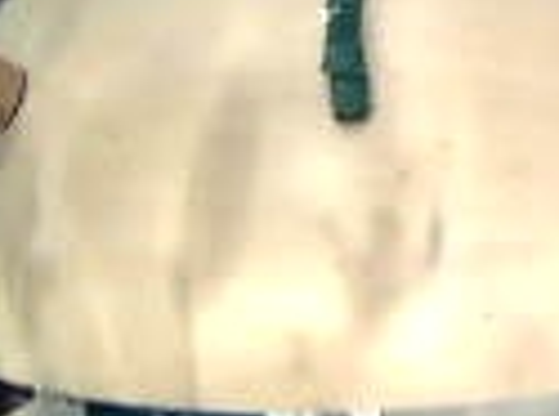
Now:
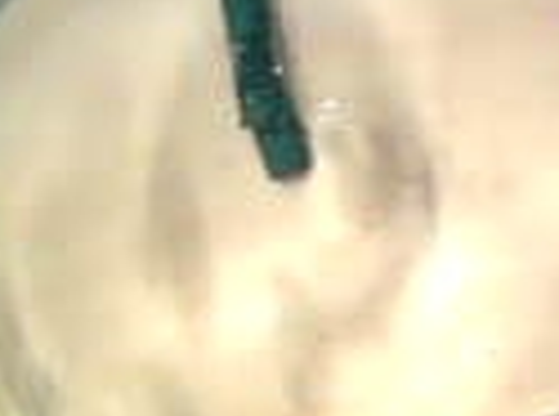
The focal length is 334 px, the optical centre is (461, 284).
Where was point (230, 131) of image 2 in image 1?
[306, 72]
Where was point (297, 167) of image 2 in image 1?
[358, 115]
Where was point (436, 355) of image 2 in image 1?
[438, 310]
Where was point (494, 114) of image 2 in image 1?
[525, 114]
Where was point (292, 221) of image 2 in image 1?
[341, 159]
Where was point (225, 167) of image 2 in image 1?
[293, 100]
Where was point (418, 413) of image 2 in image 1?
[409, 366]
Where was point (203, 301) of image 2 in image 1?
[239, 211]
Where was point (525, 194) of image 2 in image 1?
[541, 184]
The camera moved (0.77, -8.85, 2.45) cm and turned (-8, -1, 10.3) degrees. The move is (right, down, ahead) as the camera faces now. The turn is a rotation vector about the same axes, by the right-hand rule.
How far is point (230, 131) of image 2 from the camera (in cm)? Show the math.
Same point in image 1: (306, 72)
Lens distortion: too large to triangulate
Estimated depth ~ 23.8 cm
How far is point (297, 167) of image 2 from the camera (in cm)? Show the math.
Same point in image 1: (358, 115)
Lens distortion: too large to triangulate
Estimated depth ~ 25.0 cm
